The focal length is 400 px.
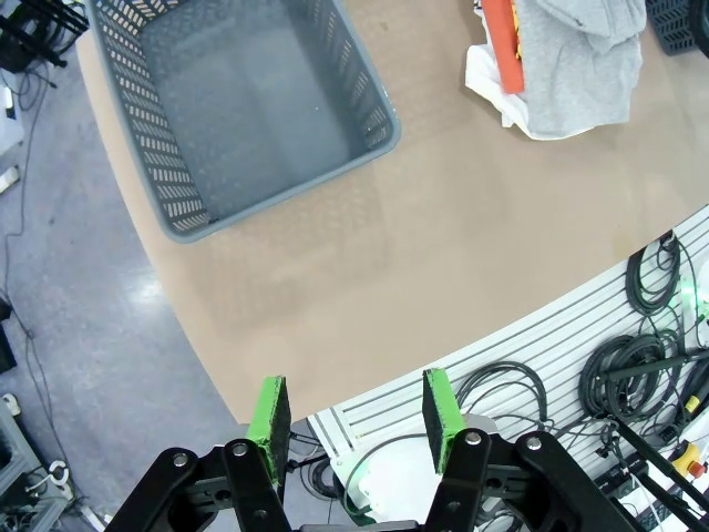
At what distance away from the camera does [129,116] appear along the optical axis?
1.012ft

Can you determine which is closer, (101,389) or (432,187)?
(432,187)

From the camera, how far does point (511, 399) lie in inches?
26.55

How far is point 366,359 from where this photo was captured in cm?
48.8

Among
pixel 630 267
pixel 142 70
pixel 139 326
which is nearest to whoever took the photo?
pixel 142 70

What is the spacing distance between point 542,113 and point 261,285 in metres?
0.391

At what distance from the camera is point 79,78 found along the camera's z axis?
115.2 centimetres

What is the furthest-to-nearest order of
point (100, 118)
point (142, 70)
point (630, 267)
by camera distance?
point (630, 267) > point (100, 118) > point (142, 70)

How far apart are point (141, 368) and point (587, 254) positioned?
1489 millimetres

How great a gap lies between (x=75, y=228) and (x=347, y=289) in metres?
1.308

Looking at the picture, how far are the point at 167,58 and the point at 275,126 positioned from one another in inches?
6.59

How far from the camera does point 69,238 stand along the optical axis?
1.252 metres

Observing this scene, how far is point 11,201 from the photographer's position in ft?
3.929

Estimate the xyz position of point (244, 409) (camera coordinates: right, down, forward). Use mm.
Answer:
(-143, 185, 487)

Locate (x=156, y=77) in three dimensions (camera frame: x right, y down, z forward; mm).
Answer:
(-238, -229, 405)

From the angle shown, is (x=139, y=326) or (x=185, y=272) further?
(x=139, y=326)

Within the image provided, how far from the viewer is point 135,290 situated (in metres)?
1.309

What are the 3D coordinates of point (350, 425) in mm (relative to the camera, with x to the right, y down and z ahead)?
(-6, 273, 660)

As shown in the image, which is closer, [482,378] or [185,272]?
[185,272]

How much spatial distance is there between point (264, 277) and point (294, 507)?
1.443m

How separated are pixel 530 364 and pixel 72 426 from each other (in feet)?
5.924

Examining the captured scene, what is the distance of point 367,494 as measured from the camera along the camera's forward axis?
2.076ft

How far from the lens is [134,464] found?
1.424 m
